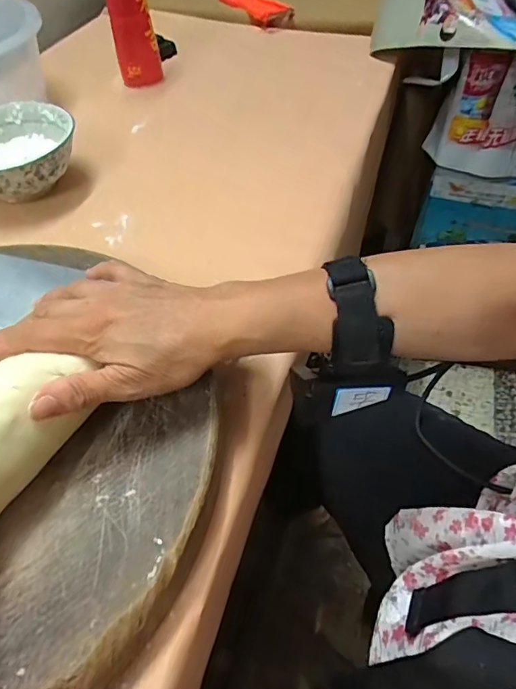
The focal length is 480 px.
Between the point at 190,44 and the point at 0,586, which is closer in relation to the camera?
the point at 0,586

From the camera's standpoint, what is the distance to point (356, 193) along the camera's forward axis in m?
0.711

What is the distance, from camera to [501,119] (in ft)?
2.400

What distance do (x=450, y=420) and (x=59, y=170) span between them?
480 millimetres

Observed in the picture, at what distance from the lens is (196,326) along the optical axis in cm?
28.0

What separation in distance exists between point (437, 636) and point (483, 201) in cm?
75.4

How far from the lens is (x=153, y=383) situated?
10.94 inches

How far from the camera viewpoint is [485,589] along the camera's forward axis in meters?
0.296

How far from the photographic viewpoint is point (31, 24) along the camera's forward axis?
623 millimetres

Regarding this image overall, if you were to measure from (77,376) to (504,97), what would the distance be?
0.751 meters

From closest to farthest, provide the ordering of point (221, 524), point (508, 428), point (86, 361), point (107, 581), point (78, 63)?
point (107, 581)
point (86, 361)
point (221, 524)
point (78, 63)
point (508, 428)

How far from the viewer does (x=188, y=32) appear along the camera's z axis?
74.7 cm

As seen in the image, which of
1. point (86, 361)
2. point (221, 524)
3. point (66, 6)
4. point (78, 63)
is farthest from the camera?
point (66, 6)

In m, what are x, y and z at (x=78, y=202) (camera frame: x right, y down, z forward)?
(-0.199, -0.158, 0.521)

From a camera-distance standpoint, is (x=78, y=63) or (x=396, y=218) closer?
(x=78, y=63)

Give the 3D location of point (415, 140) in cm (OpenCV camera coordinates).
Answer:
(29.4, -38.1, 87.1)

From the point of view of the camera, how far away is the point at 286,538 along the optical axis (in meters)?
0.909

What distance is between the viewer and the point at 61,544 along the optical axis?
0.883 ft

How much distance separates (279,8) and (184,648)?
917 mm

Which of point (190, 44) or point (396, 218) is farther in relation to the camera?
point (396, 218)

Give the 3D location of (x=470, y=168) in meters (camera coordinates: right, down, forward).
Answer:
(0.364, -0.302, 0.802)

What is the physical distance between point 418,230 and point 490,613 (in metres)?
0.803
